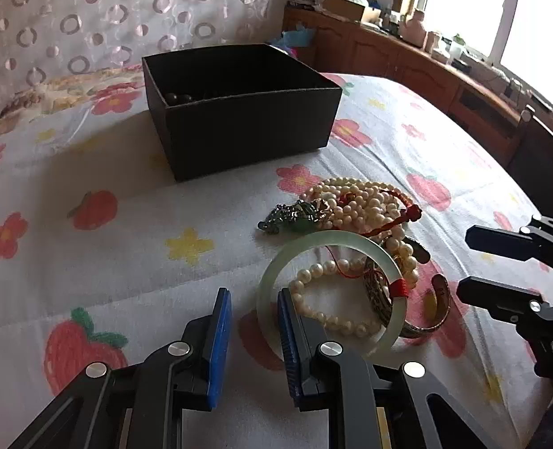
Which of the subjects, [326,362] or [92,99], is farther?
[92,99]

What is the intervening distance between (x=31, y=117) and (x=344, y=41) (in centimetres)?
170.6

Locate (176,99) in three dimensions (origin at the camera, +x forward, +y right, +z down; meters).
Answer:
(0.221, -0.090, -0.116)

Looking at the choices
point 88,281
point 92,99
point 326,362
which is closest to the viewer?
point 326,362

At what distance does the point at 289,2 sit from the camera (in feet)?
5.409

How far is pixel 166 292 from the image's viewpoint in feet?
0.409

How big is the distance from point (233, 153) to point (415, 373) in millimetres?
161

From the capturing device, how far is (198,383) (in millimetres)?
66

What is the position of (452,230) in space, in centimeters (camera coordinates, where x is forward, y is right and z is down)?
(18.7, 14.2, 0.5)

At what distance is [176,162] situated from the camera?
159mm

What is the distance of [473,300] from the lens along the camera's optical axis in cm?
11.9

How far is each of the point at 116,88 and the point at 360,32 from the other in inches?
53.50

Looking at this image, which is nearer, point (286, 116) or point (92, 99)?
point (286, 116)

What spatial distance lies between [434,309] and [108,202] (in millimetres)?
216

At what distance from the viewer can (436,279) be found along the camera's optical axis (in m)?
0.146

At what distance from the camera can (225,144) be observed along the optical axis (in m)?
0.169

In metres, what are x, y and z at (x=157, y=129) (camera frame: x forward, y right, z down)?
(0.204, -0.099, -0.080)

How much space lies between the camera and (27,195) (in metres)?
0.146

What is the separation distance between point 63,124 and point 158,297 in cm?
23.1

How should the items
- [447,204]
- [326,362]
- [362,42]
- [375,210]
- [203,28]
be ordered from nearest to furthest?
[326,362]
[375,210]
[447,204]
[362,42]
[203,28]

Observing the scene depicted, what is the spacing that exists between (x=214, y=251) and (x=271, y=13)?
224.0cm

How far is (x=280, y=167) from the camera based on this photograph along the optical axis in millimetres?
198

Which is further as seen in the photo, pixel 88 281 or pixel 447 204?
pixel 447 204
